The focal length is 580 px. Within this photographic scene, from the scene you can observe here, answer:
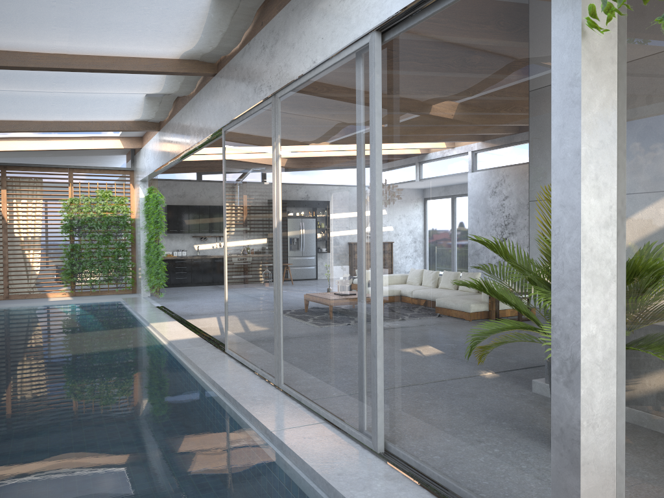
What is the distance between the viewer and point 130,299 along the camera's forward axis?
13.0 metres

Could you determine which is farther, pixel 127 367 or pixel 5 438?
pixel 127 367

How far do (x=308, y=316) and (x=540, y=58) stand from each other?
9.22 ft

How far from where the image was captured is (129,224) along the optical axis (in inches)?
560

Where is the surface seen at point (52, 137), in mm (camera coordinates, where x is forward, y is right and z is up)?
(12288, -5965, 2390)

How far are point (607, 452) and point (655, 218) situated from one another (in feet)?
3.38

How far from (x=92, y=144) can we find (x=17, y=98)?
13.6 feet

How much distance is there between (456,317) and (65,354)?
233 inches

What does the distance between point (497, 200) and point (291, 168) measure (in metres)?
2.51

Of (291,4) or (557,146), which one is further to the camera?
(291,4)

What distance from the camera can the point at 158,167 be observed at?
11.1 meters

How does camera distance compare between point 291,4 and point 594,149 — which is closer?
point 594,149

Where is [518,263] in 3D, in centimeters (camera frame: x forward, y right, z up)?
(270, 87, -7)

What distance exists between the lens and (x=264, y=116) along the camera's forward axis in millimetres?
5608

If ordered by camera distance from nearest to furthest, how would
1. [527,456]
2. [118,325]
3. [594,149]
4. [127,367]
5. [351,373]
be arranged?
1. [594,149]
2. [527,456]
3. [351,373]
4. [127,367]
5. [118,325]

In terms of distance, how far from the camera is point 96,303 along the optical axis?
12789 millimetres

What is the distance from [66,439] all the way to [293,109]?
3.15 metres

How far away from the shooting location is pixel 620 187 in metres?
2.38

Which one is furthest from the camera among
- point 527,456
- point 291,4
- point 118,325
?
point 118,325

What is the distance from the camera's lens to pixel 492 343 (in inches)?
113

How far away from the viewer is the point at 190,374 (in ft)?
20.3

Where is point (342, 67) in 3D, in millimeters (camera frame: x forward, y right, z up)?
(4089, 76, 1293)

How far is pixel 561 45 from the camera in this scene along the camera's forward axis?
91.8 inches
